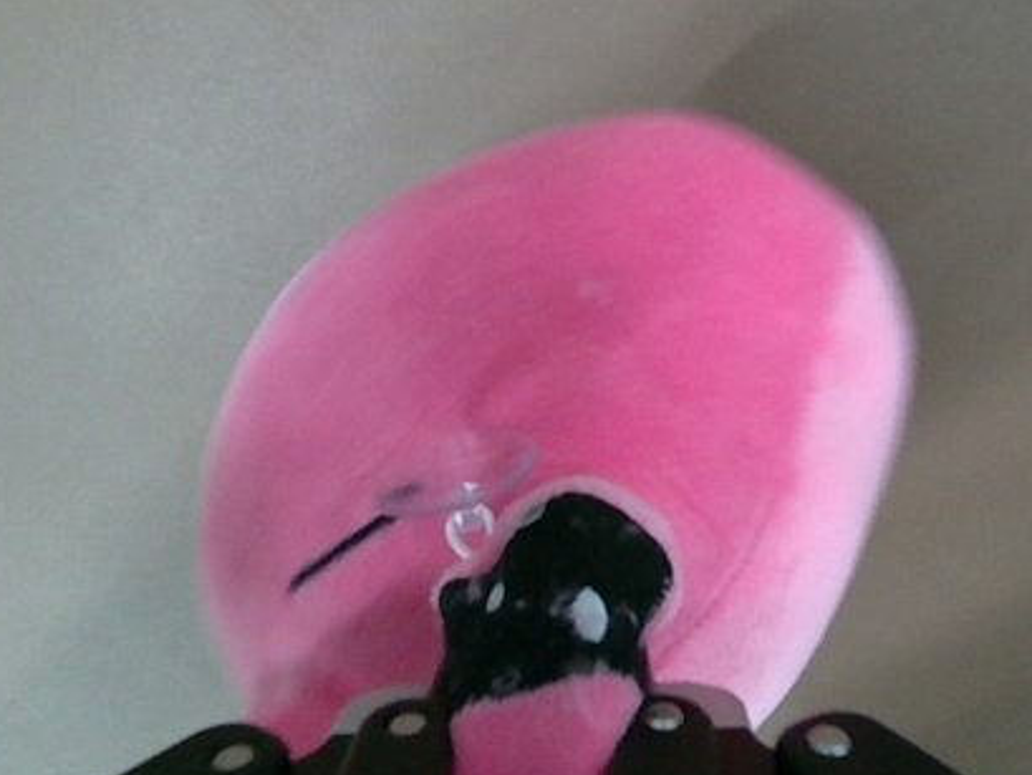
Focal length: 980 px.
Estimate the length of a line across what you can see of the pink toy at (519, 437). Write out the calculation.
Physical span ≈ 13.2 cm
Opposite edges: (306, 271), (804, 659)
Span in the image = √((804 − 306)² + (659 − 271)²) = 631 px
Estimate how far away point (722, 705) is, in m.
0.125
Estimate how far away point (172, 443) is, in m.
0.607
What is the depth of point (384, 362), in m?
0.187
